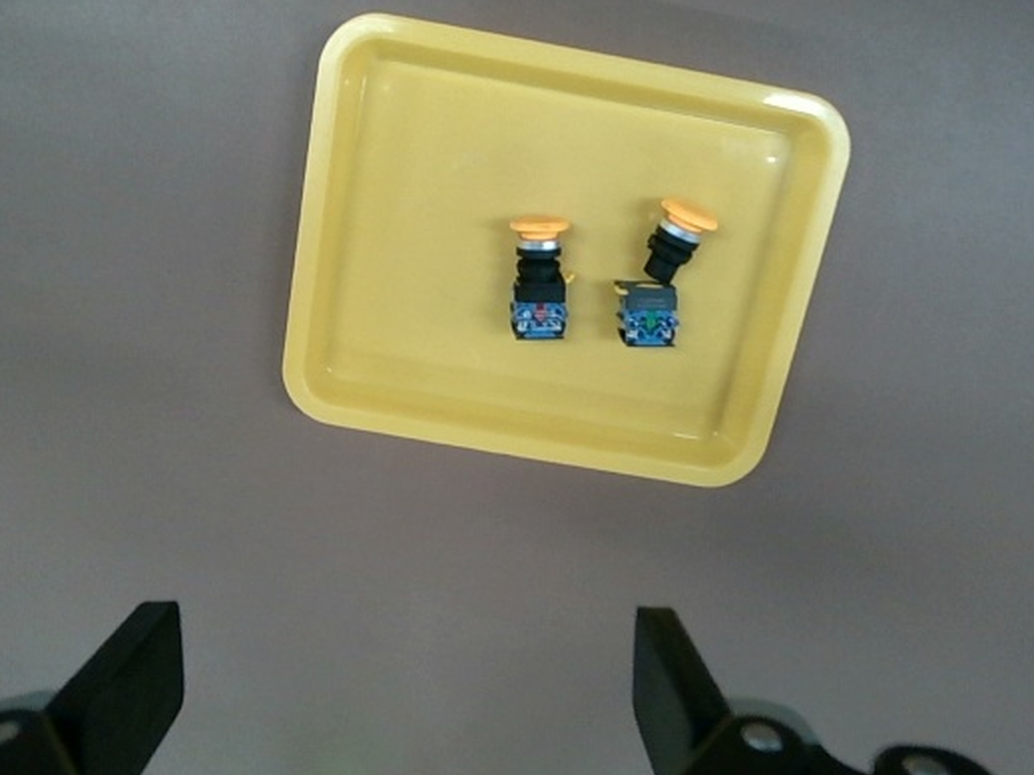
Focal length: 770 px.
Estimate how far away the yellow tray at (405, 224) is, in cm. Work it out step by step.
True span ≈ 33.2 cm
Opposite edges: (302, 209), (810, 301)
Apparent span = √((810 − 302)² + (301 − 209)²) = 516 px
Distance from the camera = focal length × true span ÷ apparent span = 770 × 33.2 ÷ 516 = 49.5 cm
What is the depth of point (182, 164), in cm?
51.1
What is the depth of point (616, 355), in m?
0.54
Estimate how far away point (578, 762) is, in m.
0.62
